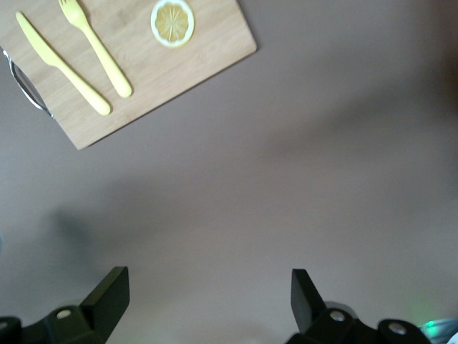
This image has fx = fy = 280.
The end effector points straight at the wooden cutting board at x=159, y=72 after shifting 89 millimetres left and 177 millimetres up.
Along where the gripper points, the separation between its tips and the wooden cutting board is 257 millimetres.
